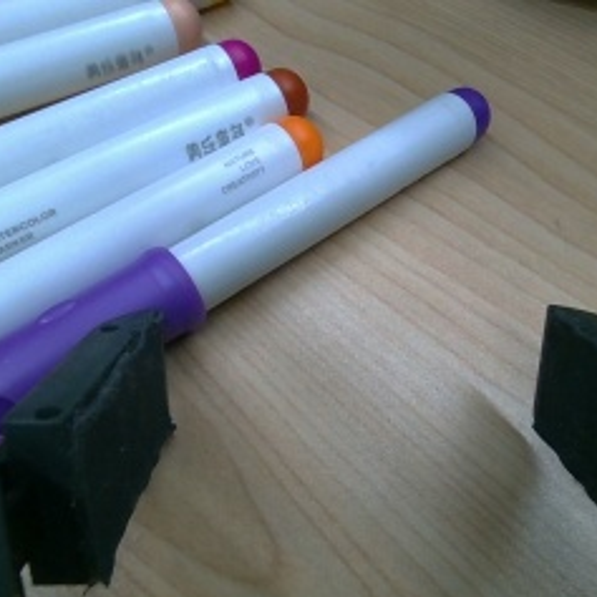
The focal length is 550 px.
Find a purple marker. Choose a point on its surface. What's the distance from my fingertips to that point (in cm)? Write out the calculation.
Where the fingertips would meet: pixel (349, 334), depth ≈ 11.2 cm
Purple marker: pixel (182, 278), depth ≈ 10.4 cm
Forward = object depth − fingertip depth = 10.4 − 11.2 = -0.8 cm
Right of the fingertips ≈ -3.2 cm
Down from the fingertips ≈ -1.1 cm
Total distance = √(forward² + right² + down²) = √((-0.8)² + (-3.2)² + (-1.1)²) = 3.5 cm
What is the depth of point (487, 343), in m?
0.118
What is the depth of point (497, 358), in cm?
11.6
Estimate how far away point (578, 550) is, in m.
0.099
